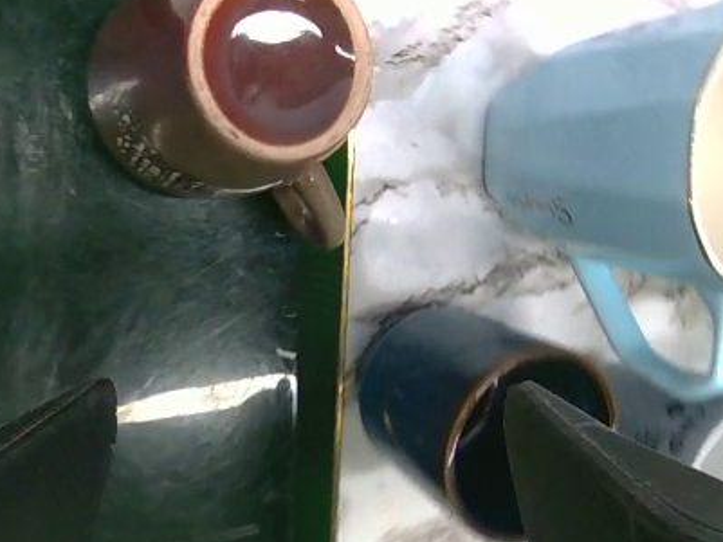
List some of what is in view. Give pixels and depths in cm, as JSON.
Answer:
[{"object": "brown mug", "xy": [228, 71], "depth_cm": 14.7}]

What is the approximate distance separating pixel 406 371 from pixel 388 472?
0.075m

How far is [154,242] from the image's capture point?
23.3 cm

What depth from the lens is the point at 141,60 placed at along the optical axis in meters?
0.163

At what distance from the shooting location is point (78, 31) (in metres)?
0.215

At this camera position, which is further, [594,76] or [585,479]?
[594,76]

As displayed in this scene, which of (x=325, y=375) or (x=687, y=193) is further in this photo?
(x=325, y=375)

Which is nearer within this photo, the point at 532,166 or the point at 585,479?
the point at 585,479

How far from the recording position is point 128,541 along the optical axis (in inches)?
9.58

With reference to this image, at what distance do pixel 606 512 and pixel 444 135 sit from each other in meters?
0.200

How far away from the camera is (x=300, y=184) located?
0.670 ft

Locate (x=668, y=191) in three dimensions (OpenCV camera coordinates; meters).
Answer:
(0.079, -0.020, 0.185)

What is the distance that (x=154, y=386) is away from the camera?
240 millimetres

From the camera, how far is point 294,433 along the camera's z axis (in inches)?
10.38

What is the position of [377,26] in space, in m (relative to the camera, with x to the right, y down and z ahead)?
(0.006, -0.087, 0.256)

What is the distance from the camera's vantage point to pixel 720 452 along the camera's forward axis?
27.0cm

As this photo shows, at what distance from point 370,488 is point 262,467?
0.166ft

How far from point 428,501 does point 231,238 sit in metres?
0.143
